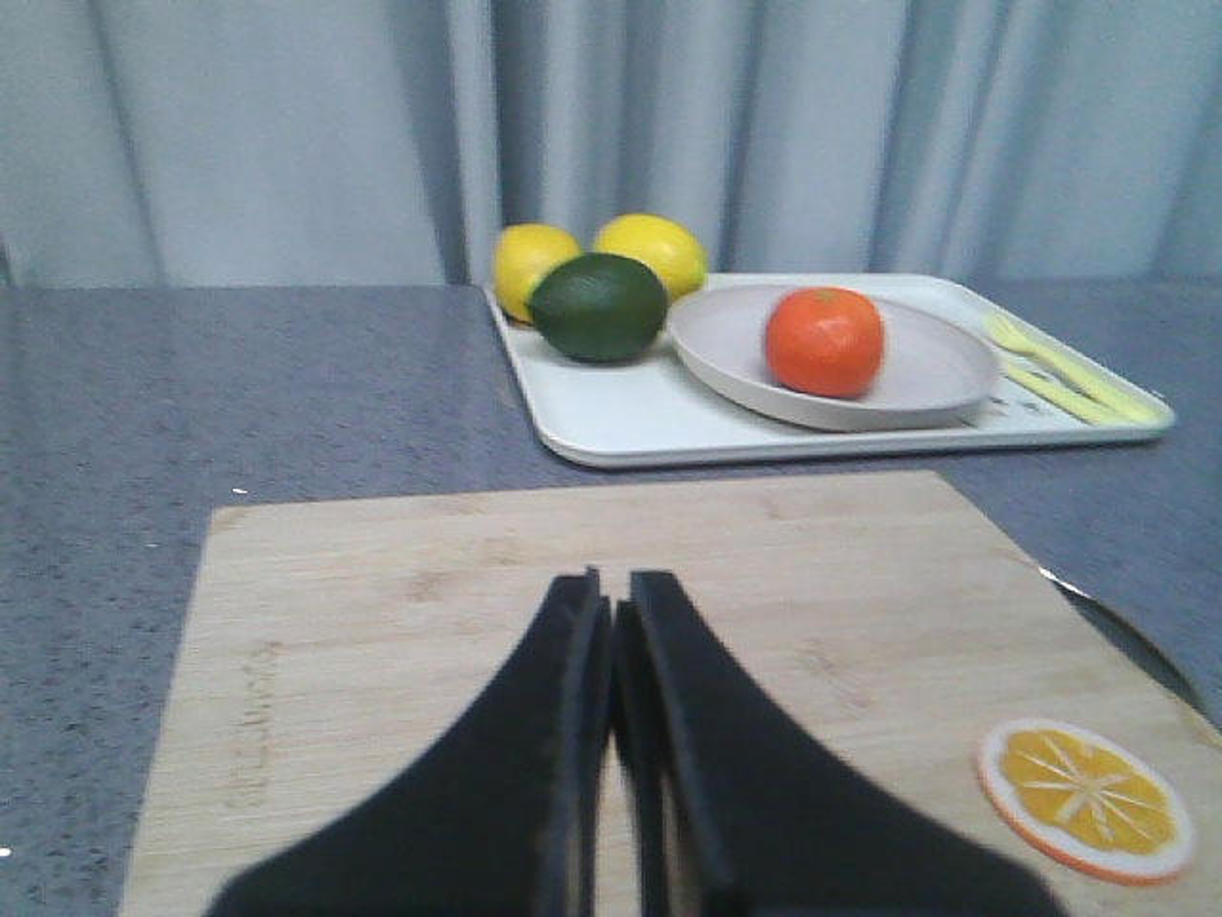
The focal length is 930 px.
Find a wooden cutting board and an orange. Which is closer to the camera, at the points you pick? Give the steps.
Wooden cutting board: at (350, 621), depth ≈ 32.6 cm
Orange: at (825, 329), depth ≈ 52.4 cm
Depths: 32.6 < 52.4
Closer: wooden cutting board
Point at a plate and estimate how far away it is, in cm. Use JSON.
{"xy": [940, 371], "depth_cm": 60.6}
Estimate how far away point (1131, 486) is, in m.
0.496
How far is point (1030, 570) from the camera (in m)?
0.390
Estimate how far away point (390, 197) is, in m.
0.656
